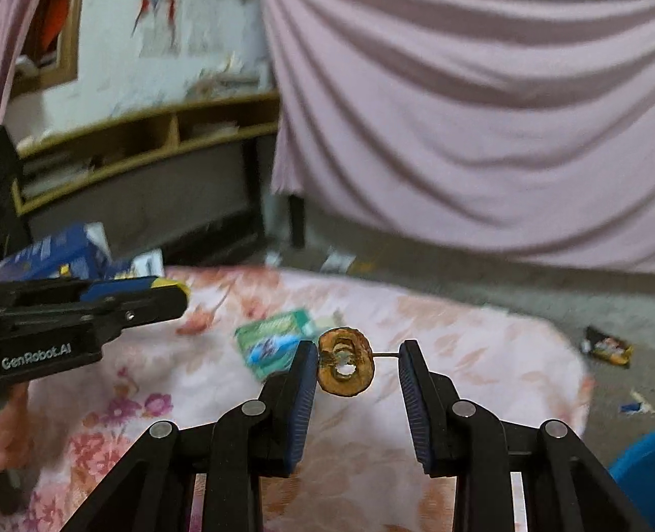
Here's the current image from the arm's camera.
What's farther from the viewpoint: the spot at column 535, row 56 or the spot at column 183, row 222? The spot at column 183, row 222
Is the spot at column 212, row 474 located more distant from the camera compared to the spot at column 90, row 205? No
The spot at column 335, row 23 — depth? 82.6 cm
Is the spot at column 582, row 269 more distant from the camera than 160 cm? No
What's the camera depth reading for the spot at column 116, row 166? 67.4 cm
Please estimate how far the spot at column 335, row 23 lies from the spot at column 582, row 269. 116.1 cm
